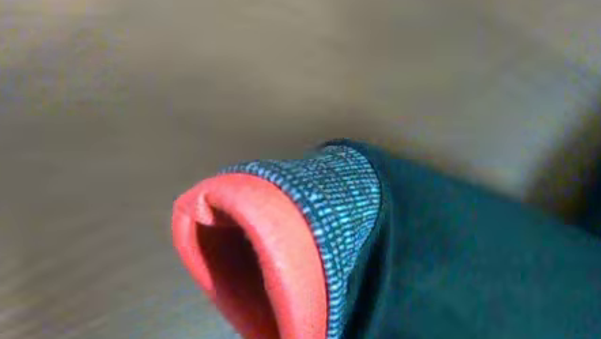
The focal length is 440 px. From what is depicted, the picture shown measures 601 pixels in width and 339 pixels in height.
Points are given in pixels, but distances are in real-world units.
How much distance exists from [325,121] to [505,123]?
0.062m

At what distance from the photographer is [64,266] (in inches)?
6.87

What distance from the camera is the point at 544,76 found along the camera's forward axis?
0.487 ft

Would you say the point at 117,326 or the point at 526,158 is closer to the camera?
the point at 526,158

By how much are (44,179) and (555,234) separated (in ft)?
0.605

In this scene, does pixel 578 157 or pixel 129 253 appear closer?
pixel 578 157

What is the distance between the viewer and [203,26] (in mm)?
156

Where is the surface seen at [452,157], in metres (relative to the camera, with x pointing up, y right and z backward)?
(0.004, 0.053, -0.154)

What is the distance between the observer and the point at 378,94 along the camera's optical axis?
15.4 centimetres

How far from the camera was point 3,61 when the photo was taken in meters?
0.165

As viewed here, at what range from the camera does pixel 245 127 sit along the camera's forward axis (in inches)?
6.30

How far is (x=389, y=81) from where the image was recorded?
6.03 inches

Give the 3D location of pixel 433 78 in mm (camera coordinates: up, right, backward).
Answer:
(31, 45, -152)

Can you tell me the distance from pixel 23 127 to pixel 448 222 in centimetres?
16.0

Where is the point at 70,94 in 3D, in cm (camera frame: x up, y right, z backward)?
(2.7, -8.5, -16.4)

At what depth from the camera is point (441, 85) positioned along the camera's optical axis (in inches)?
5.98

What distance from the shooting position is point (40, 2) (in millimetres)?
160

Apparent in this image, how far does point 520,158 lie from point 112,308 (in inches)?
6.49

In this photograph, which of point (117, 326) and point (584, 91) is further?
point (117, 326)

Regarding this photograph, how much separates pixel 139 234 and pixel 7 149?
0.060m

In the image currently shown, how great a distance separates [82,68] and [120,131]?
0.026 meters
